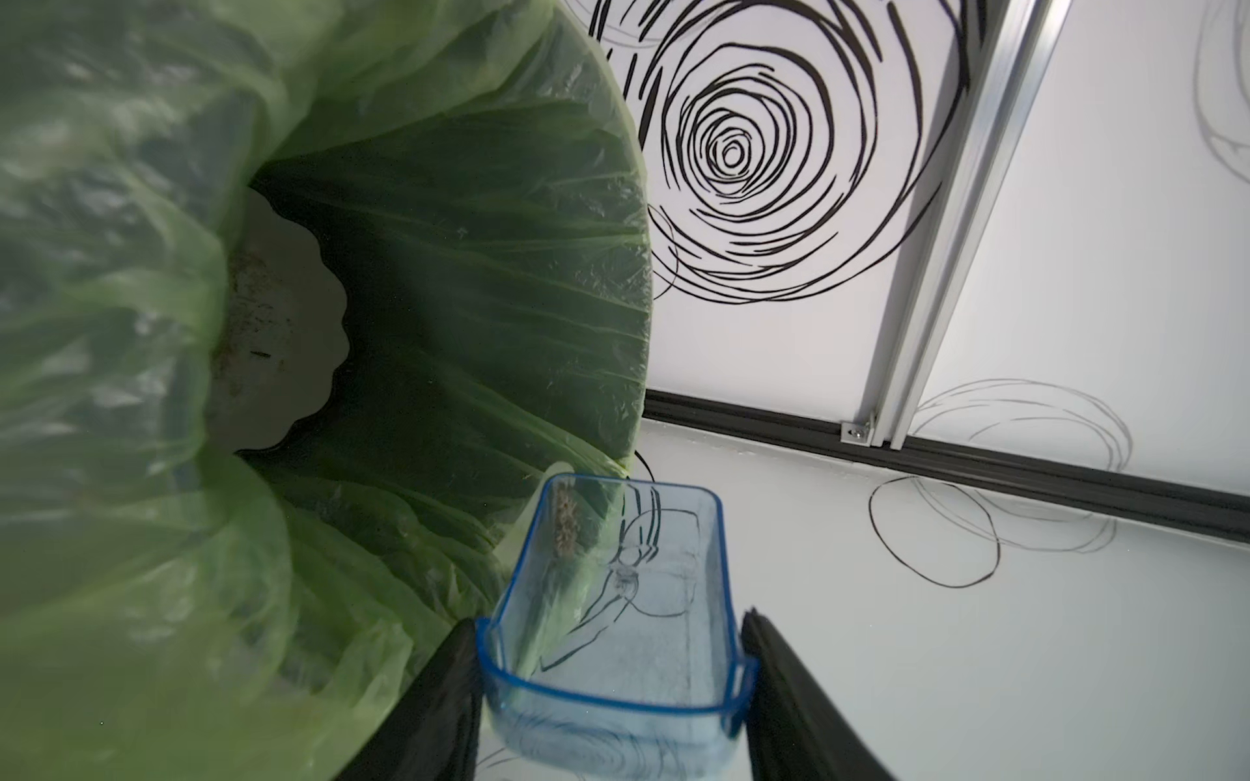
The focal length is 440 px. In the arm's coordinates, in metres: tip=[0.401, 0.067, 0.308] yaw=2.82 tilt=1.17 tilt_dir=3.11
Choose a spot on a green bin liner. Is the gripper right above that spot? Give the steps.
Green bin liner: pixel (232, 600)
Spot straight below the gripper: (525, 606)
Offset right in the image: about -0.043 m
Offset up in the image: about 0.022 m
Image right, in the arm's axes = (cos(yaw), sin(yaw)) = (cos(2.82), sin(2.82)) = (-0.949, 0.316)
Image up, in the arm's axes = (-sin(yaw), cos(yaw)) = (-0.316, -0.949)
Move = offset right * image right + offset up * image up = -0.043 * (-0.949, 0.316) + 0.022 * (-0.316, -0.949) = (0.034, -0.034) m
New position = tip + move = (0.401, 0.067) + (0.034, -0.034) = (0.435, 0.033) m
Distance to move = sqrt(0.034^2 + (-0.034)^2) = 0.048 m
Lined up (within 0.02 m)? 0.048 >= 0.02, so no
